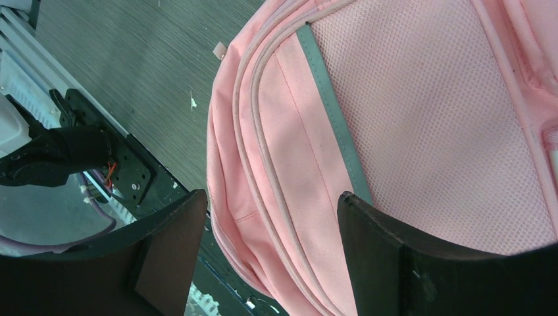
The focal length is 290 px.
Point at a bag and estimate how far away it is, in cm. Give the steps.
Position in the image: (384, 99)
Opposite edges: (207, 157), (547, 157)
Size in the image = 547 - 207 = 340 px
Real size ≈ 21.5 cm
Distance from the camera = focal length · real size / size in the image = 290 · 21.5 / 340 = 18.3 cm
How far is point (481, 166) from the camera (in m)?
0.157
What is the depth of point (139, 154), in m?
0.387
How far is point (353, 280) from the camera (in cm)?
12.0
